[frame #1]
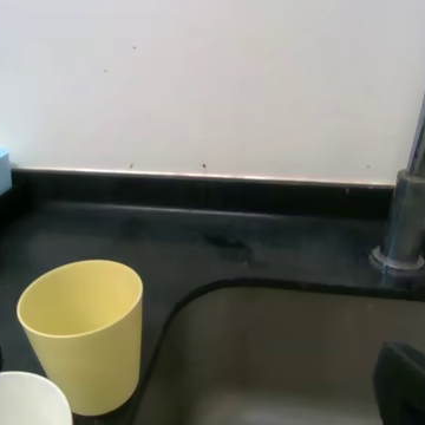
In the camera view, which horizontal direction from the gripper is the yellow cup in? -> left
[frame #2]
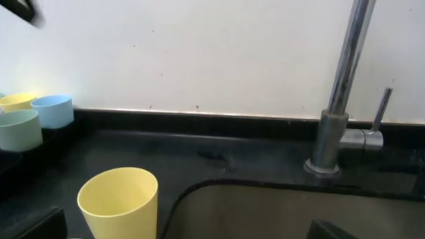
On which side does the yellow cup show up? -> left
